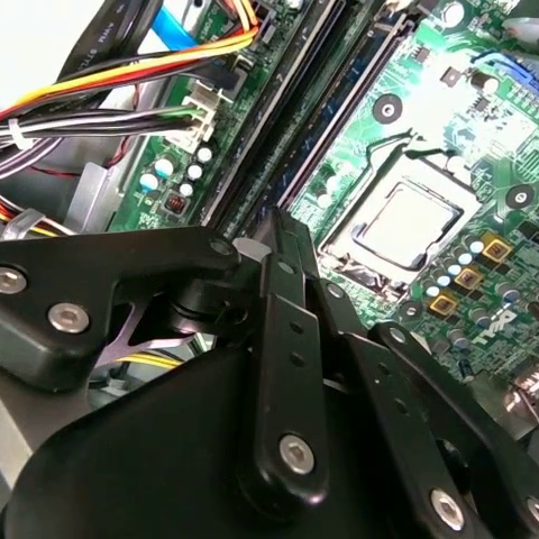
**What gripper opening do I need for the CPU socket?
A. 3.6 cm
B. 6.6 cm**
B. 6.6 cm

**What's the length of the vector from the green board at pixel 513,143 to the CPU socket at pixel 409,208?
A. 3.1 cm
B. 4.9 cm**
B. 4.9 cm

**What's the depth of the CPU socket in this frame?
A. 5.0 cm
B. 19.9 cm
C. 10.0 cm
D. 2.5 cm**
B. 19.9 cm

